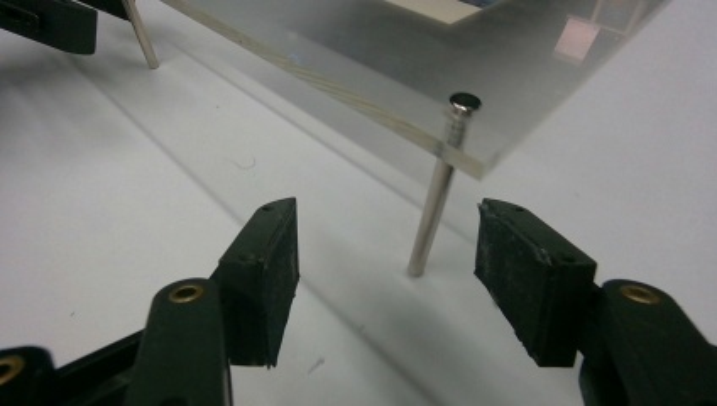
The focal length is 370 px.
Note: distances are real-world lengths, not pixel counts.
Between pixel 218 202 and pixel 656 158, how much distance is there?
192 millimetres

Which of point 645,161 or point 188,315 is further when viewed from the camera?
point 645,161

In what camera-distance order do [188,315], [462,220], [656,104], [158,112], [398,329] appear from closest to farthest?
[188,315], [398,329], [462,220], [656,104], [158,112]

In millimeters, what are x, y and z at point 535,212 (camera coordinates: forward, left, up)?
(147, -71, -4)

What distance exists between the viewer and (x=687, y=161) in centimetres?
15.5

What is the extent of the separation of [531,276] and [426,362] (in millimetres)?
60

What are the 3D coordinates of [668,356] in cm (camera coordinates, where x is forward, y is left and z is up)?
(5.2, -4.4, -2.2)

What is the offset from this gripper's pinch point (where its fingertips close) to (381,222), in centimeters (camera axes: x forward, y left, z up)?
(3.8, -0.1, -0.2)

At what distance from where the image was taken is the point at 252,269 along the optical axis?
0.219ft

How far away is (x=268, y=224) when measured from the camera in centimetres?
8.1

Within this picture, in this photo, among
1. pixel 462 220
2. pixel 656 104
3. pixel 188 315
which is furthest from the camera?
pixel 656 104

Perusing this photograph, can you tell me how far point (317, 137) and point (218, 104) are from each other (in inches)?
2.58

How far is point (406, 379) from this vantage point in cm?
11.6

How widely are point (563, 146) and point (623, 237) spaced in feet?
0.159

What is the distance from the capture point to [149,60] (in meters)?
0.228

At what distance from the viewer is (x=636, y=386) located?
51 mm

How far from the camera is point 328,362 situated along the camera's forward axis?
0.120 meters

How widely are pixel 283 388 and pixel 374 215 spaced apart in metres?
0.072

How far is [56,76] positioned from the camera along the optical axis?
0.235m

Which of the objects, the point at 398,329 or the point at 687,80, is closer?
the point at 398,329

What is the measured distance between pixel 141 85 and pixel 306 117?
11.3 cm

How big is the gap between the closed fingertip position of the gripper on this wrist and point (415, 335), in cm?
4.1

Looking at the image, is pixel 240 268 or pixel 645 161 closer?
pixel 240 268

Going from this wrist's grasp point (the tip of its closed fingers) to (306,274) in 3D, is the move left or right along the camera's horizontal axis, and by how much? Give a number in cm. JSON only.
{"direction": "left", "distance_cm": 2.8}

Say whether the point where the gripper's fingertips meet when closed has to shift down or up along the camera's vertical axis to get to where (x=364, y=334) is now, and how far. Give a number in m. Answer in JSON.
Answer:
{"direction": "down", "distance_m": 0.038}

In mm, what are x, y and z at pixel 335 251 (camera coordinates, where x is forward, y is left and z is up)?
(145, 9, -19)

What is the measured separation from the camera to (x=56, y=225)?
0.163 metres
